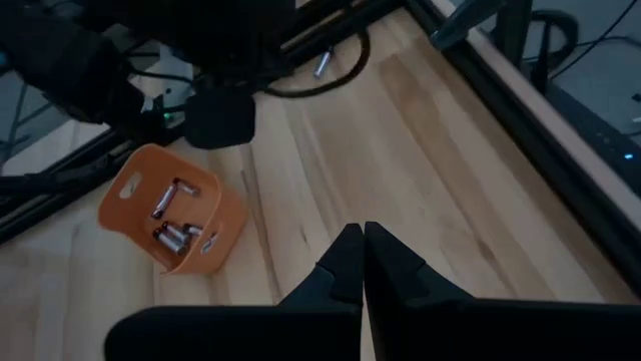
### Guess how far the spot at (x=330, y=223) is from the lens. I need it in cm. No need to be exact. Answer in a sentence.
The range from the camera to the spot at (x=330, y=223) is 31 centimeters.

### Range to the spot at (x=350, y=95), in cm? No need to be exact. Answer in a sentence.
The distance from the camera to the spot at (x=350, y=95) is 36 centimeters.

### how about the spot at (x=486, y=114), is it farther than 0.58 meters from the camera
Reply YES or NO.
NO

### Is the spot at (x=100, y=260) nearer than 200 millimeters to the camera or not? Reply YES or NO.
NO

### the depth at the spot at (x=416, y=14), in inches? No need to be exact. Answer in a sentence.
In this image, the depth of the spot at (x=416, y=14) is roughly 14 inches.

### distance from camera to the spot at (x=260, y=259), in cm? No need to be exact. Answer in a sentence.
Relative to the camera, the spot at (x=260, y=259) sits at a depth of 32 centimeters.

